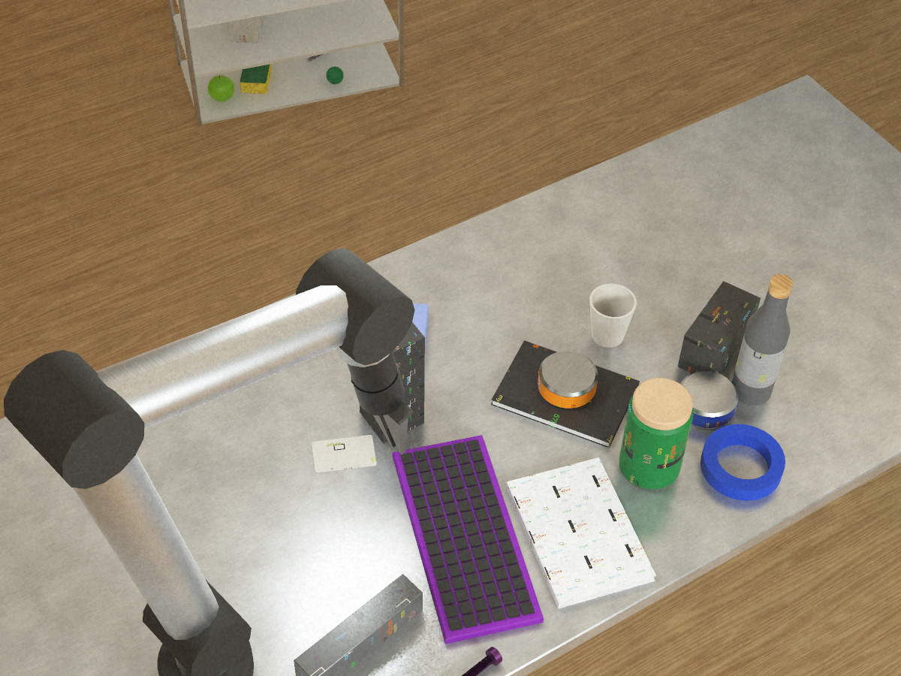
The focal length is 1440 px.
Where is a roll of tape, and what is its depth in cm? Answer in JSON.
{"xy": [736, 484], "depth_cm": 197.8}
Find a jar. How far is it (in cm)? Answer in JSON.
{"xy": [656, 433], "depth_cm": 189.8}
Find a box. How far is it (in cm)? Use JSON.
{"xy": [718, 330], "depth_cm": 209.1}
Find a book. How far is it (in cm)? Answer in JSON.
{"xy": [574, 421], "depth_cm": 205.8}
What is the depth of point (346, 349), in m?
1.530
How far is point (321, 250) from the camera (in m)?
3.186
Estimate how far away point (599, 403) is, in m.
2.080
